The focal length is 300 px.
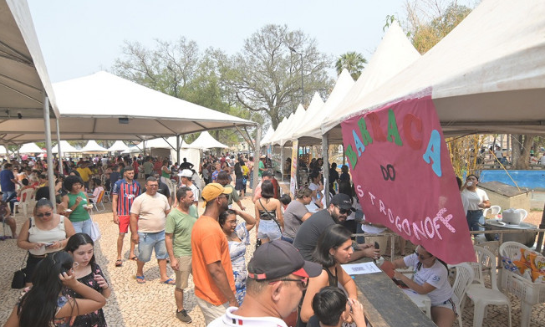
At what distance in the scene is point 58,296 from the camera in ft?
6.62

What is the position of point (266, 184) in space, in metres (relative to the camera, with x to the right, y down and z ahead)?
(-0.10, 0.33, 4.79)

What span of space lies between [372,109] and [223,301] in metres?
2.46

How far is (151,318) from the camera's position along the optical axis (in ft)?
13.5

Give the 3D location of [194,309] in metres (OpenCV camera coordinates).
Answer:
(-1.13, 2.11, 4.34)

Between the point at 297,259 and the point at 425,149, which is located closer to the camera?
the point at 297,259

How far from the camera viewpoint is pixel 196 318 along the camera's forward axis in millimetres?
4083

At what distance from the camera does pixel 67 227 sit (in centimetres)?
377

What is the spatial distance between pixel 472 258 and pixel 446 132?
5736mm

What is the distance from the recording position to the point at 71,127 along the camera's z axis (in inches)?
523

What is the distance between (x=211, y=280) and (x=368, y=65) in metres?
5.62

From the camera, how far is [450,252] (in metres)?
2.13

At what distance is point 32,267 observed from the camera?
11.8ft

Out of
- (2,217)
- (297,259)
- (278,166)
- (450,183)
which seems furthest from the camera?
(278,166)

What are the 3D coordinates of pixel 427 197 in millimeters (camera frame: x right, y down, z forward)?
(1240, 274, 2365)

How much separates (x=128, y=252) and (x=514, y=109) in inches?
303

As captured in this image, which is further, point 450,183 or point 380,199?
point 380,199

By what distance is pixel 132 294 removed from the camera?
477 centimetres

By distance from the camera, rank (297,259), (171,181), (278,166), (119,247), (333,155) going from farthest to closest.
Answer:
(333,155)
(278,166)
(171,181)
(119,247)
(297,259)

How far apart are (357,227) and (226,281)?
4.45 m

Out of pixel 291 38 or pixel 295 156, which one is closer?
pixel 295 156

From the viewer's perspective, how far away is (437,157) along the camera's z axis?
7.08 ft

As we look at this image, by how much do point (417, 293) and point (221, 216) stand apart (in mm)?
2342
